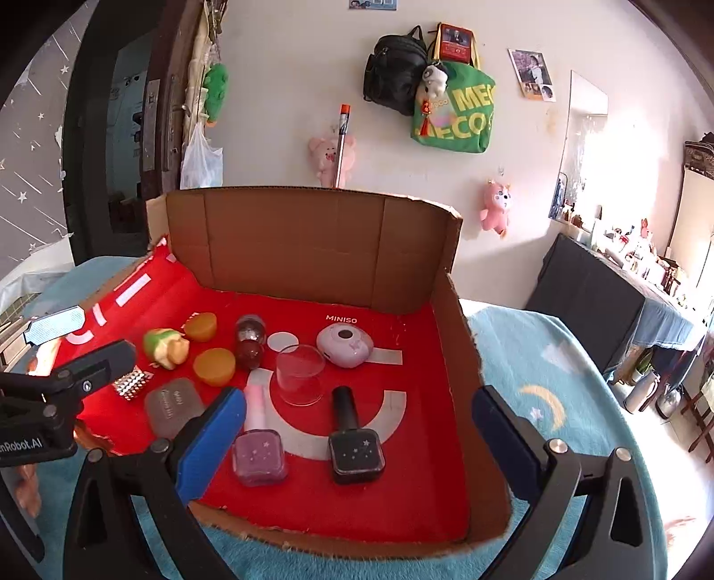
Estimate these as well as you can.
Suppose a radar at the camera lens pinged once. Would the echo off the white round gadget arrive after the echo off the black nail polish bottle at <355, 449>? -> yes
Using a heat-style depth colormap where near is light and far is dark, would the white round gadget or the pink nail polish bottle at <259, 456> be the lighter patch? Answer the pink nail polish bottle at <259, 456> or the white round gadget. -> the pink nail polish bottle
